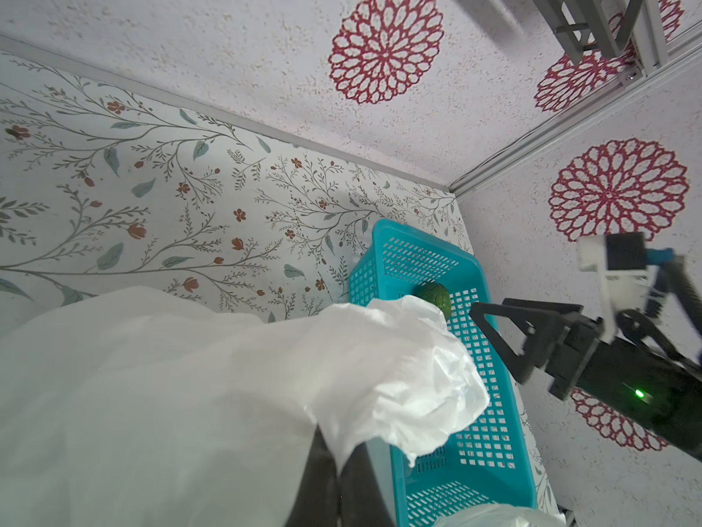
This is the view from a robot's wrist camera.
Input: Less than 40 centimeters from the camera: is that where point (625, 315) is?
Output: Yes.
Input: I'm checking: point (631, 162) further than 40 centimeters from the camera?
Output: Yes.
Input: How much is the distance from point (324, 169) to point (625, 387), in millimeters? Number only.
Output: 445
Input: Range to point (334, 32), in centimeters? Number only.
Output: 38.9
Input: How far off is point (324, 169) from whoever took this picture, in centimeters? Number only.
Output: 50.2
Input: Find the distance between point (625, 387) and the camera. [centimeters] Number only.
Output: 24.3
